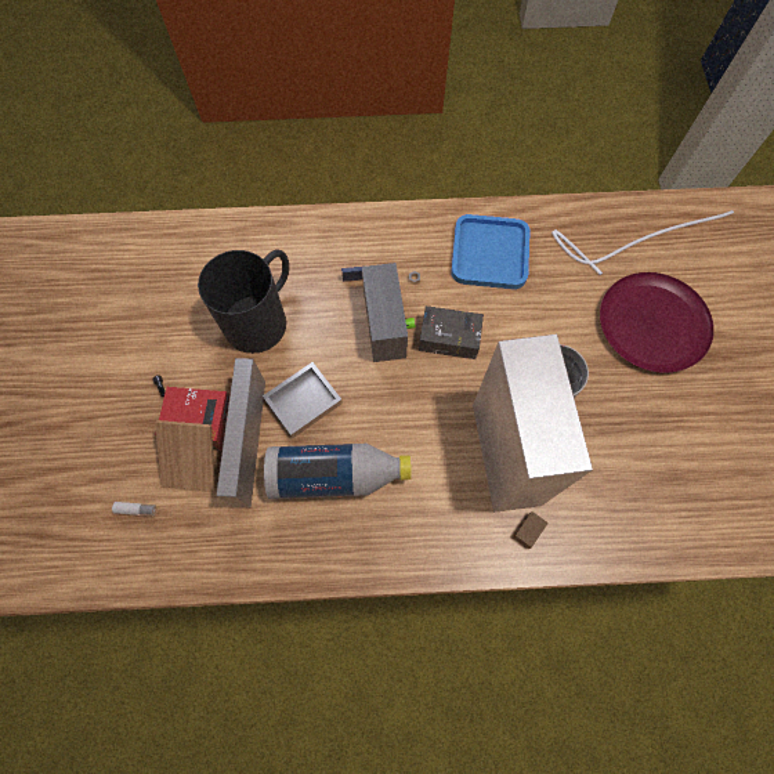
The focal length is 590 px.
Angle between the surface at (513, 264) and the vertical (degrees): 90
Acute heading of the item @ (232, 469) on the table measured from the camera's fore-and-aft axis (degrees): 2
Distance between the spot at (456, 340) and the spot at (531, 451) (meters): 0.259
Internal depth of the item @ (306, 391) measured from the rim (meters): 0.012
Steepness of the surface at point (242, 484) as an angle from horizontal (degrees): 88
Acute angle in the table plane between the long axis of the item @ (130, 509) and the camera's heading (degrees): 85
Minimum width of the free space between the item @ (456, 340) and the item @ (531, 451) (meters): 0.065
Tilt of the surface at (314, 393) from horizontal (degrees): 0
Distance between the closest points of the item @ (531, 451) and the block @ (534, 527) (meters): 0.007
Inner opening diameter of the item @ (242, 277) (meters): 0.089
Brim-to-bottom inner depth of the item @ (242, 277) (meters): 0.111
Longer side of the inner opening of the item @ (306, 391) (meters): 0.069
